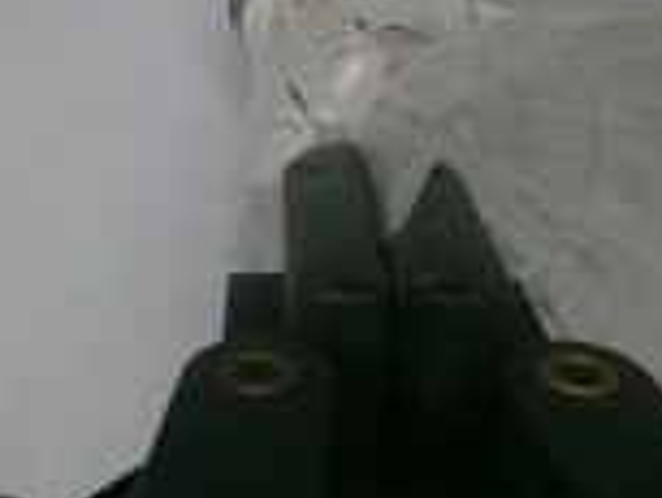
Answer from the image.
The distance from the camera to pixel (x=274, y=448) comes out to 0.066 metres.
The distance from the camera to pixel (x=144, y=361) comes out to 0.163 metres.
The distance from the camera to pixel (x=465, y=404) comes out to 0.081 metres.
